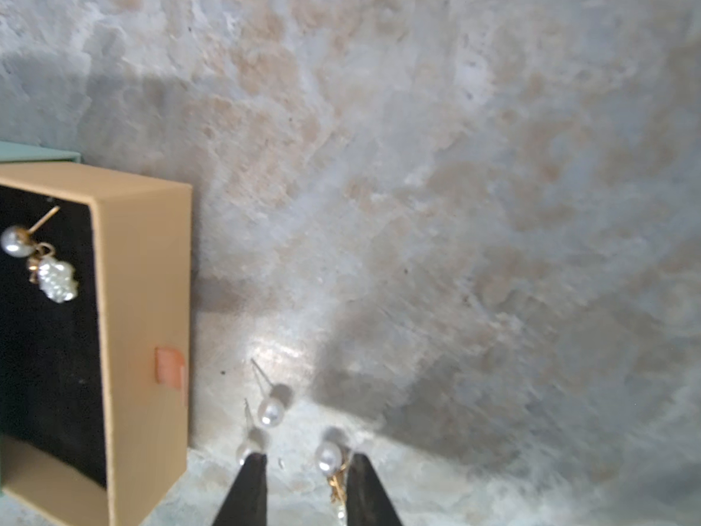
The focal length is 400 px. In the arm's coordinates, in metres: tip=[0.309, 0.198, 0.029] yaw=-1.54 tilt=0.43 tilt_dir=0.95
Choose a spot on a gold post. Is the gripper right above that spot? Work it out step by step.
Gold post: pixel (328, 458)
Going straight down, the gripper lands at: (336, 430)
Error right in the picture ≈ -0.001 m
Error up in the picture ≈ -0.008 m
Picture right, in the arm's axes = (cos(yaw), sin(yaw)) = (cos(-1.54), sin(-1.54)) = (0.031, -1.000)
Picture up, in the arm's axes = (-sin(yaw), cos(yaw)) = (1.000, 0.031)
Move = error right * picture right + error up * picture up = -0.001 * (0.031, -1.000) + (-0.008) * (1.000, 0.031) = (-0.008, 0.001) m
New position = tip + move = (0.309, 0.198) + (-0.008, 0.001) = (0.301, 0.199) m
Length of the move = sqrt((-0.008)^2 + 0.001^2) = 0.008 m
Lined up (within 0.02 m)? 0.008 < 0.02, so yes
